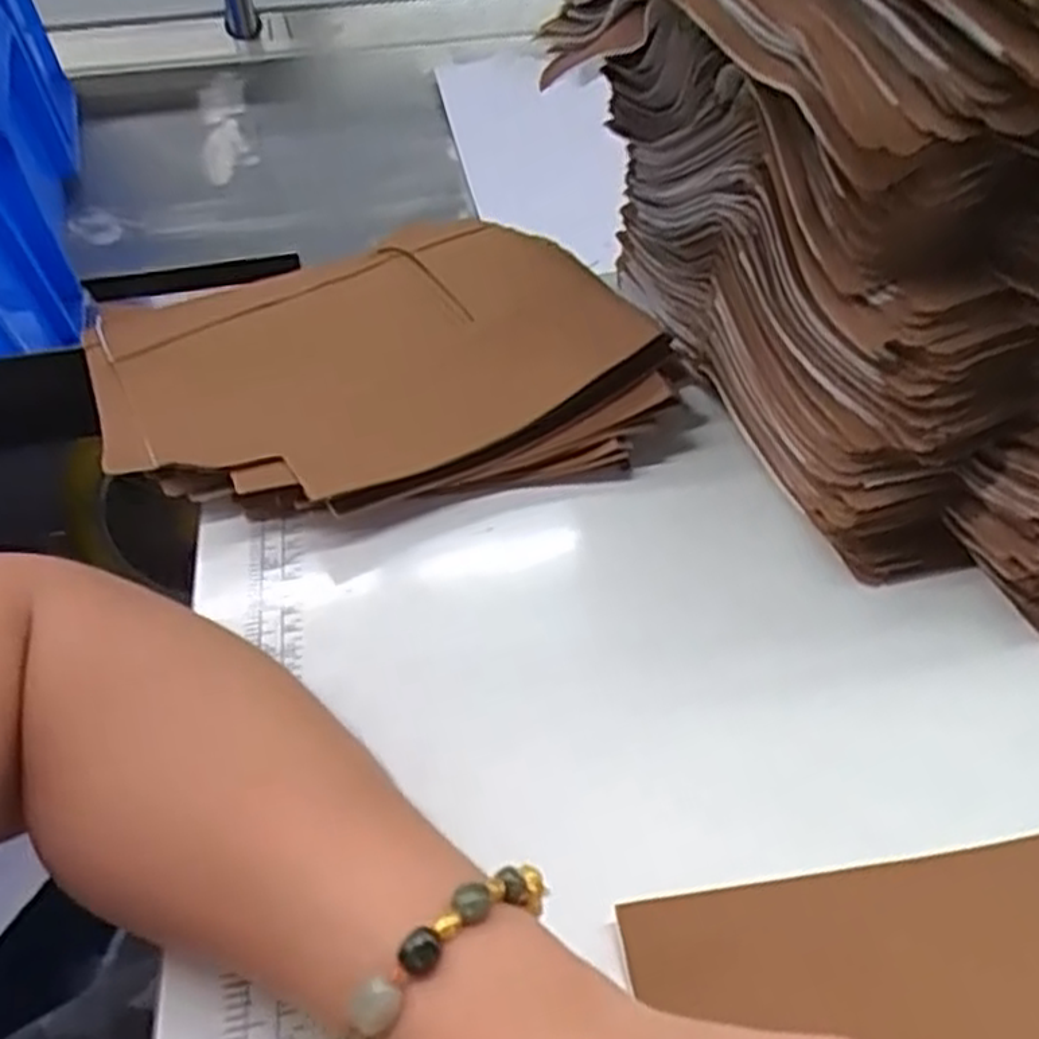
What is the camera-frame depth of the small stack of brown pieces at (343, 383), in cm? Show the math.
Opposite edges: (102, 435), (666, 334)
Real size parallel to the image plane ≈ 30.7 cm
Size in the image = √((666 − 102)² + (435 − 334)²) = 573 px
Focal length ≈ 920 px
Depth = focal length × real size / size in the image = 920 × 30.7 / 573 = 49.3 cm
